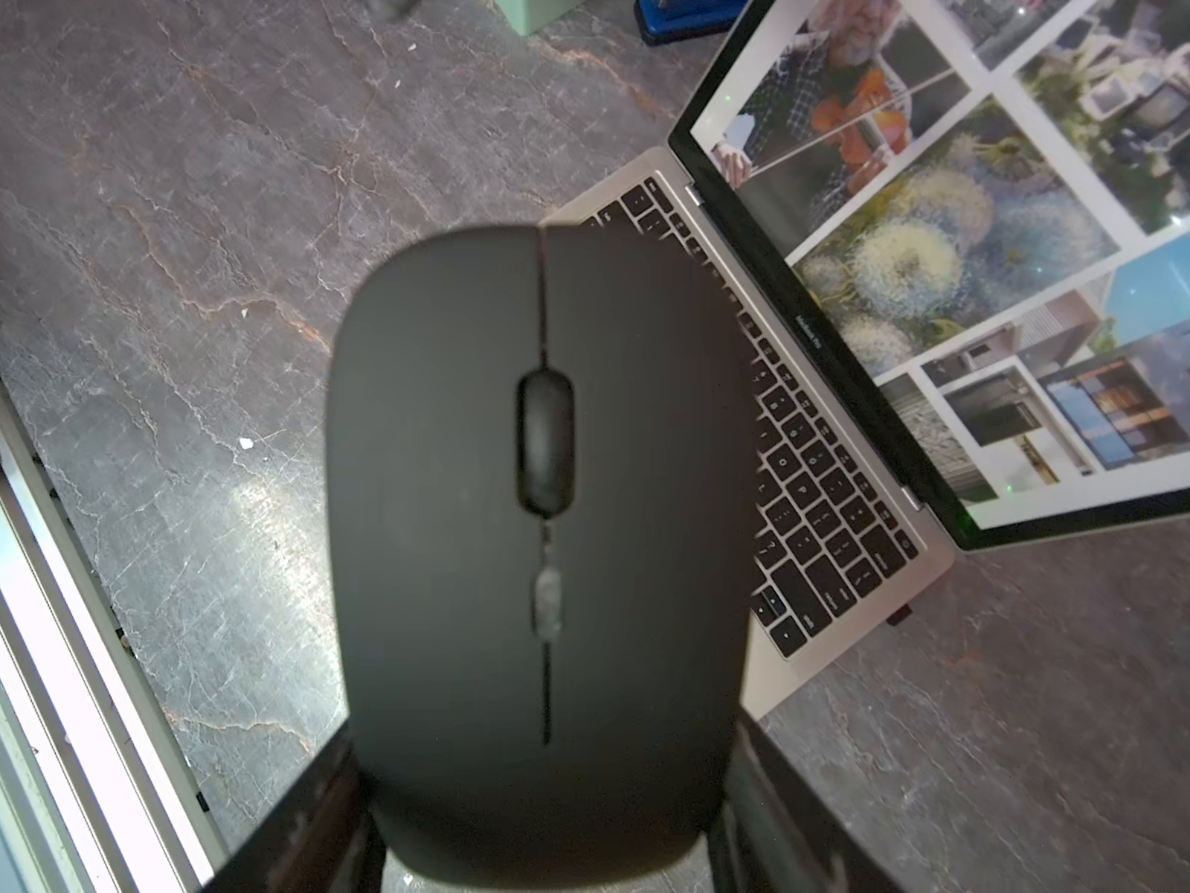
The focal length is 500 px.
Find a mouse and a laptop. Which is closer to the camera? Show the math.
Mouse: at (542, 411), depth ≈ 5.9 cm
Laptop: at (959, 190), depth ≈ 23.0 cm
Compare the depths: 5.9 < 23.0
Closer: mouse
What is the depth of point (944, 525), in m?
0.30
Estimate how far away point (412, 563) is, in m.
0.06
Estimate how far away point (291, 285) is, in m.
0.33
